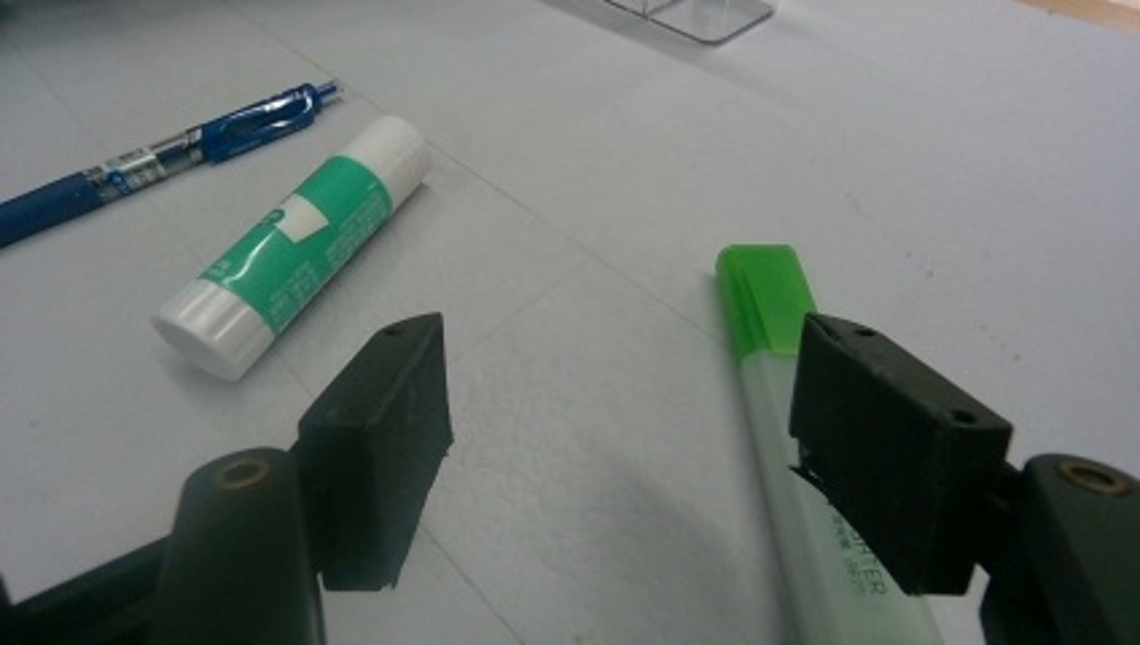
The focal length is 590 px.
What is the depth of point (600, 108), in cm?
24.5
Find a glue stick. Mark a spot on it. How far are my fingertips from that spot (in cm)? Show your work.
Where the fingertips would meet: at (615, 355), depth ≈ 11.2 cm
Glue stick: at (289, 248), depth ≈ 16.0 cm
Ahead = object depth - fingertip depth = 16.0 - 11.2 = 4.8 cm
Right of the fingertips ≈ -8.5 cm
Down from the fingertips ≈ -2.7 cm
Distance = sqrt(ahead^2 + right^2 + down^2) = sqrt(4.8^2 + (-8.5)^2 + (-2.7)^2) = 10.1 cm
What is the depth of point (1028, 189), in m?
0.21
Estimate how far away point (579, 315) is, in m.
0.18
